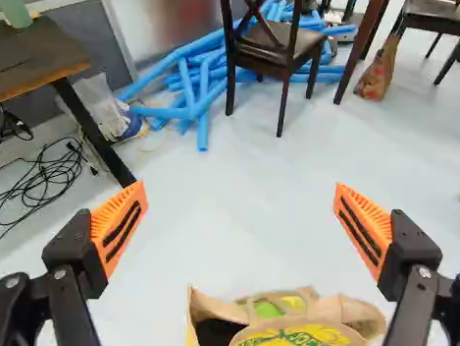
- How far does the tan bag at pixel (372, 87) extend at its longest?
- 1.5 feet.
